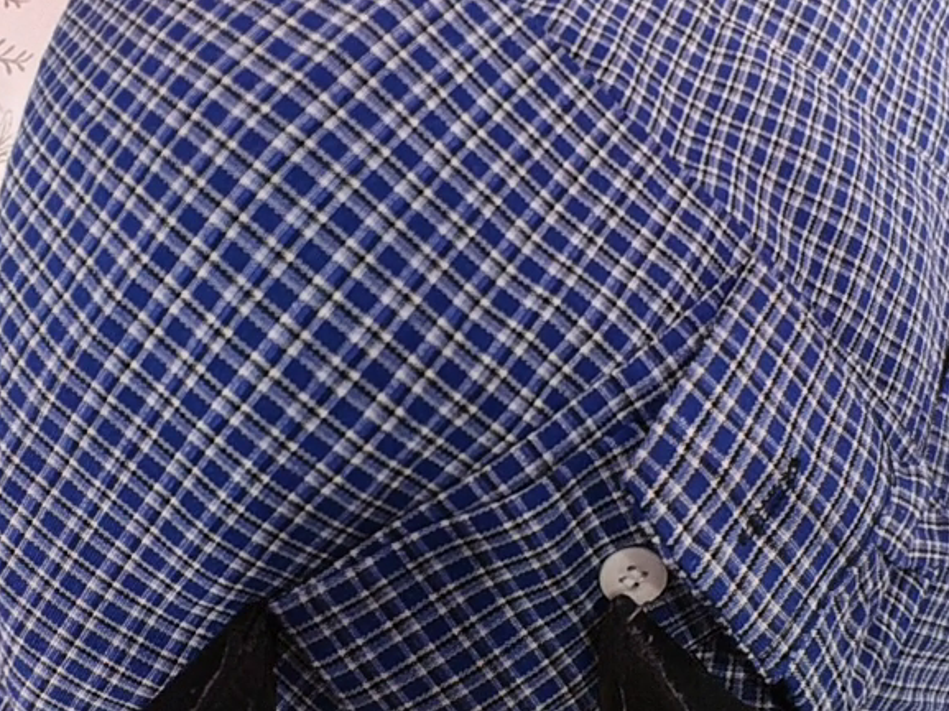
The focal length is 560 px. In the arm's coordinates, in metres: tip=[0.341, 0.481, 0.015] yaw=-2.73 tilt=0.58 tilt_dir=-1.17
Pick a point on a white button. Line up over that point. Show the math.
White button: pixel (635, 575)
Spot straight below the gripper: (436, 630)
Offset right in the picture ≈ 0.036 m
Offset up in the picture ≈ 0.010 m
Picture right, in the arm's axes = (cos(yaw), sin(yaw)) = (cos(-2.73), sin(-2.73)) = (-0.916, -0.400)
Picture up, in the arm's axes = (-sin(yaw), cos(yaw)) = (0.400, -0.916)
Move = offset right · picture right + offset up · picture up = 0.036 · (-0.916, -0.400) + 0.010 · (0.400, -0.916) = (-0.029, -0.024) m
Target = tip + move = (0.341, 0.481) + (-0.029, -0.024) = (0.312, 0.457) m
Length of the move = √((-0.029)² + (-0.024)²) = 0.038 m
Lined up before the move (within 0.02 m)? 0.038 ≥ 0.02, so no
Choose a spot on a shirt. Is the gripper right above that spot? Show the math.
Shirt: pixel (423, 280)
Spot straight below the gripper: (436, 630)
Offset right in the picture ≈ 0.000 m
Offset up in the picture ≈ 0.060 m
Picture right, in the arm's axes = (cos(yaw), sin(yaw)) = (cos(-2.73), sin(-2.73)) = (-0.916, -0.400)
Picture up, in the arm's axes = (-sin(yaw), cos(yaw)) = (0.400, -0.916)
Move = offset right · picture right + offset up · picture up = 0.000 · (-0.916, -0.400) + 0.060 · (0.400, -0.916) = (0.024, -0.055) m
Target = tip + move = (0.341, 0.481) + (0.024, -0.055) = (0.365, 0.426) m
Length of the move = √(0.024² + (-0.055)²) = 0.060 m
Lined up (within 0.02 m)? 0.060 ≥ 0.02, so no
